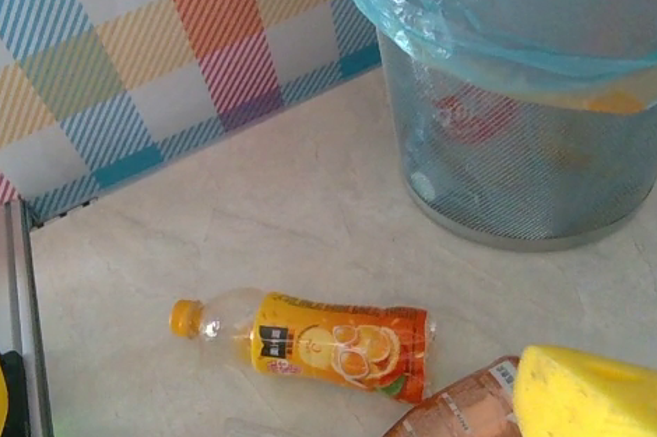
Hey, which is nearer the camera, the orange bottle at (357, 346) or the bin at (543, 39)? Return JSON. -> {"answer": "bin"}
Jaw opening for the orange bottle at (357, 346) (inches)? Return JSON. -> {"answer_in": 2.1}
Determine the length of the orange bottle at (357, 346). Report lengths in inches. Return JSON. -> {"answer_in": 7.8}
